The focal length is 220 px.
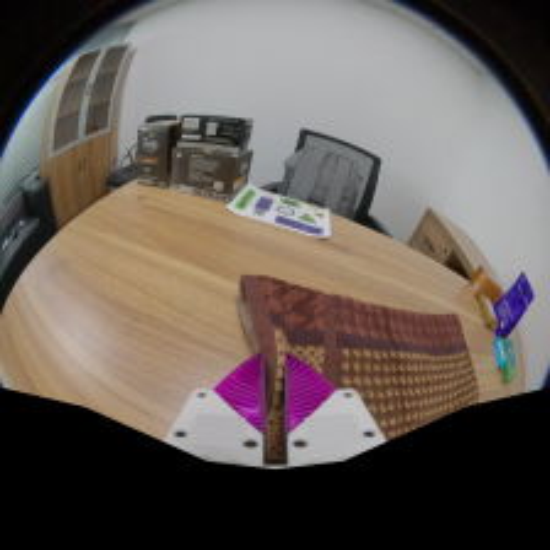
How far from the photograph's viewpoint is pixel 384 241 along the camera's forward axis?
439mm

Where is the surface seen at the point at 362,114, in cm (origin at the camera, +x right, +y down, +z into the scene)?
(58.4, -107.8, 104.7)

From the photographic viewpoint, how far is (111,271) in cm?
21.5

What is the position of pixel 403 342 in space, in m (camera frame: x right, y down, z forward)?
(0.162, 0.086, 0.226)

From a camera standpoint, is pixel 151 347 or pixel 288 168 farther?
pixel 288 168

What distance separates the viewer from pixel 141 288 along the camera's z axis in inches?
8.35

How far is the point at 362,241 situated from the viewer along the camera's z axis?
1.336ft

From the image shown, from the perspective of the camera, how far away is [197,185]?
37.7 centimetres

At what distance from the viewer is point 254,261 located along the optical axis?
0.289 metres

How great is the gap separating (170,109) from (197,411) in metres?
1.975

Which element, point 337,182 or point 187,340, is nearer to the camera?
point 187,340

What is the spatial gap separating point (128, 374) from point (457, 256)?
1.104 m

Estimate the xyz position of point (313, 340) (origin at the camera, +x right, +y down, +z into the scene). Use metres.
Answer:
(0.038, 0.066, 0.205)

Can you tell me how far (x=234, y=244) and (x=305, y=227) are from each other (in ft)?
0.485

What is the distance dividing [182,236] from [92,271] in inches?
5.81

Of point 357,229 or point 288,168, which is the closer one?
point 357,229

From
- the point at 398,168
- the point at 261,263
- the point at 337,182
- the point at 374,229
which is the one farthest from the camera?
the point at 398,168

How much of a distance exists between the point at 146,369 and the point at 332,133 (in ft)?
5.109

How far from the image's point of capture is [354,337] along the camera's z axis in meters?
0.219

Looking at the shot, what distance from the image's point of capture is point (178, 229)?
303 mm

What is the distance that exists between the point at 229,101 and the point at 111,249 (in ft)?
4.953

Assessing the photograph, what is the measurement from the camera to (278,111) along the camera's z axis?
1.159m

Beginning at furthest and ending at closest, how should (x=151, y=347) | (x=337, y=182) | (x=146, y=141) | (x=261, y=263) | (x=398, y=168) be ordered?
(x=398, y=168) → (x=337, y=182) → (x=146, y=141) → (x=261, y=263) → (x=151, y=347)
